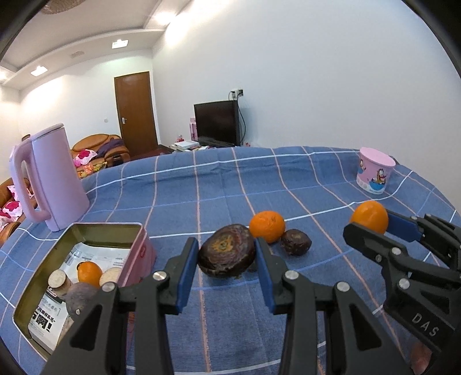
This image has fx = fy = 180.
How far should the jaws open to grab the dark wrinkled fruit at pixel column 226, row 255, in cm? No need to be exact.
~4 centimetres
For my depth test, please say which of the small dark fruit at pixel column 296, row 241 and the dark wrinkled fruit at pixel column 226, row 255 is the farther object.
the small dark fruit
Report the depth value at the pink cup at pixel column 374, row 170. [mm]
~284 millimetres
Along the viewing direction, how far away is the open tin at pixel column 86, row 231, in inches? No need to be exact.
~8 inches
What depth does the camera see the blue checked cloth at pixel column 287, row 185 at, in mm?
~358 millimetres
